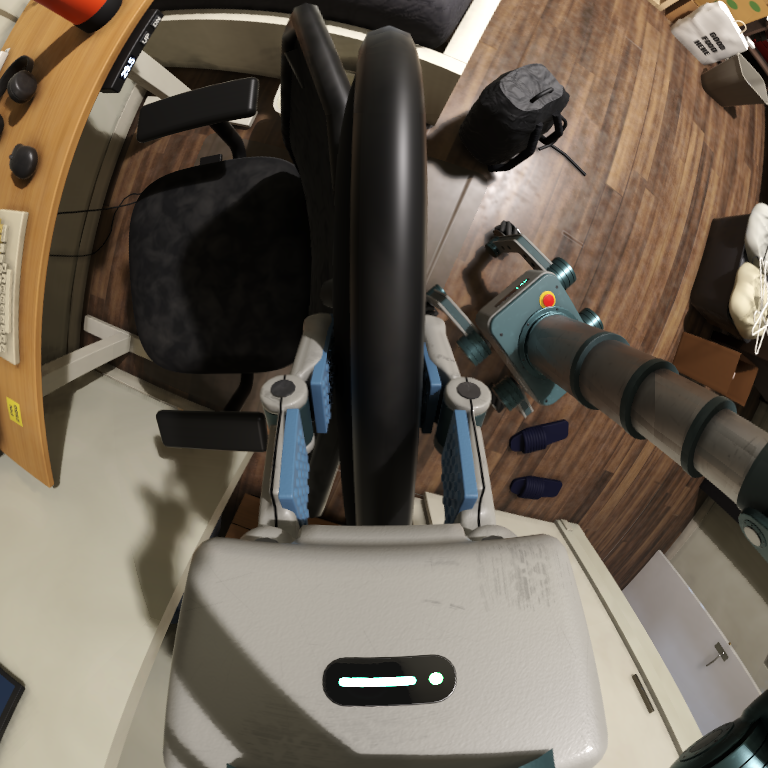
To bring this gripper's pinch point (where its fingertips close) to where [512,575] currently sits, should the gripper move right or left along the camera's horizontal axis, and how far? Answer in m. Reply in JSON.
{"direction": "right", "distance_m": 0.025}

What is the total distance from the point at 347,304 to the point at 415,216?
3.6 cm

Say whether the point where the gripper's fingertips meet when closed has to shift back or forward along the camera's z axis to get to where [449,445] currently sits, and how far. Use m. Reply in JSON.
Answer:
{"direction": "back", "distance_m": 0.035}

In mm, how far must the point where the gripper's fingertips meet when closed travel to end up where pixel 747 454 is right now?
446

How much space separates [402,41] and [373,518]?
0.181m

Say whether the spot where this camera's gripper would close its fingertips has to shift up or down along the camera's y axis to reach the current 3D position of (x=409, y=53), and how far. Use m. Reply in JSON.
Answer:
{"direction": "up", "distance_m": 0.104}

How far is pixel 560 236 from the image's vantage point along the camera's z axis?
43.19 inches

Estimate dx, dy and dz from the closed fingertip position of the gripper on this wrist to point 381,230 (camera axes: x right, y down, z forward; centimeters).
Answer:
(0.3, -3.3, -4.6)

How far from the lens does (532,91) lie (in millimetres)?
629

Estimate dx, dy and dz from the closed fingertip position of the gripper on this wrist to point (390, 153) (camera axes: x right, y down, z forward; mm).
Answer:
(6, -55, -53)

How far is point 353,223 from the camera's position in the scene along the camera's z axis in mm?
96

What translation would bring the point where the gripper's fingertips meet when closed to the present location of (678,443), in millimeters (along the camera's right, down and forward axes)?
(403, 91, 208)

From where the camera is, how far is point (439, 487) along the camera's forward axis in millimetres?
1448

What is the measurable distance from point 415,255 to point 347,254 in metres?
0.024

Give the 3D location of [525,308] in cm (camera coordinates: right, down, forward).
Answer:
(35.0, -18.7, 79.3)

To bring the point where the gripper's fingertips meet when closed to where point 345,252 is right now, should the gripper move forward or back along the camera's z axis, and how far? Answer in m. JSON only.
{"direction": "back", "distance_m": 0.030}

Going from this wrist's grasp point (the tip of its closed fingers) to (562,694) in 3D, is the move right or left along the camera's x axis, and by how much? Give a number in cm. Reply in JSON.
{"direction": "right", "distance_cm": 3.1}

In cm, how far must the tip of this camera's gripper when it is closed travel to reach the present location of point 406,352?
3.5

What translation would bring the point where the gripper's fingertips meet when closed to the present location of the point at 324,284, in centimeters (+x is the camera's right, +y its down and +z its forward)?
(-4.5, -7.1, 13.5)

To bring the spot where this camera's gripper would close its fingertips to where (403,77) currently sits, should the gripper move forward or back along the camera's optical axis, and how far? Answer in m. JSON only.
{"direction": "back", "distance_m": 0.057}
